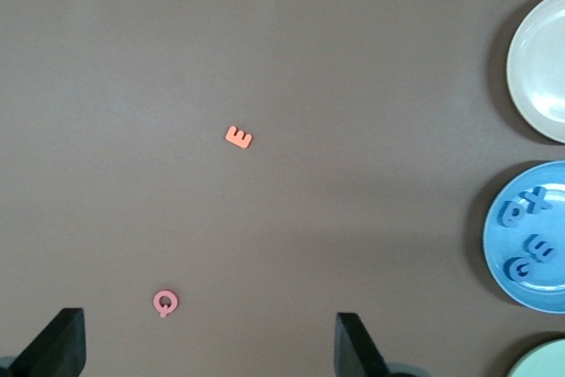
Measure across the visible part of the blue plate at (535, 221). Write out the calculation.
True size: about 18.4 cm
Opposite edges: (534, 167), (534, 309)
Apparent size = 309 - 167 = 142 px
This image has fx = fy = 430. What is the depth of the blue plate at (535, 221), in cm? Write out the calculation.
Distance = focal length * true size / apparent size = 430 * 18.4 / 142 = 55.7 cm
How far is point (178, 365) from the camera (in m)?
0.602
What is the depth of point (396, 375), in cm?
11.0
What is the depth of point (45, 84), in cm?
58.7
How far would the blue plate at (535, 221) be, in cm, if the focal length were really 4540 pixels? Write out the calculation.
Distance = focal length * true size / apparent size = 4540 * 18.4 / 142 = 588.3 cm
